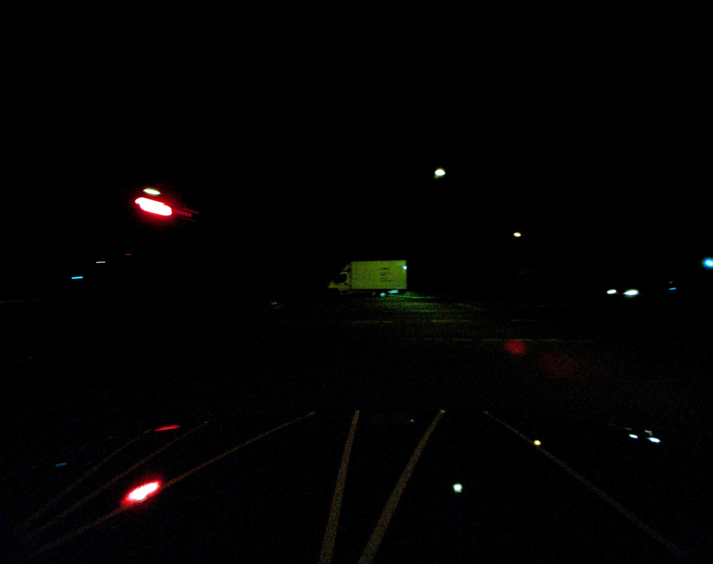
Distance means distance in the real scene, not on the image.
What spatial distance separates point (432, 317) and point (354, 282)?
1082 cm

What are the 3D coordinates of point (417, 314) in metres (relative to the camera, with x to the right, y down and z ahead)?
(2.56, 1.30, 10.85)

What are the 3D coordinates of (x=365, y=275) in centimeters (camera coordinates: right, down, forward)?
(65, -77, 2116)

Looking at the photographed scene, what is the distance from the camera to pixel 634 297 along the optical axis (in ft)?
46.9

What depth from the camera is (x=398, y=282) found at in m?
20.1

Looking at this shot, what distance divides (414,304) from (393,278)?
581 centimetres

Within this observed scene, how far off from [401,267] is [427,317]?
1032cm

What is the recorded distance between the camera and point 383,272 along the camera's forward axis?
20.2m

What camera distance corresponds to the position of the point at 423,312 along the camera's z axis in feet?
37.5

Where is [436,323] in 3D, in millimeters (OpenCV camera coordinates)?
(2840, 1392, 9015)

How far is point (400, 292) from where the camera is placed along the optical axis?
2140 cm

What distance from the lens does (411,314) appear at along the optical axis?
11069mm

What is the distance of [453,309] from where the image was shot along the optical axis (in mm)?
12506

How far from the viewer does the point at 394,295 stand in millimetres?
20706

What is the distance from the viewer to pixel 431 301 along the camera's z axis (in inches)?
638

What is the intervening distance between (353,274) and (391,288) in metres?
3.33
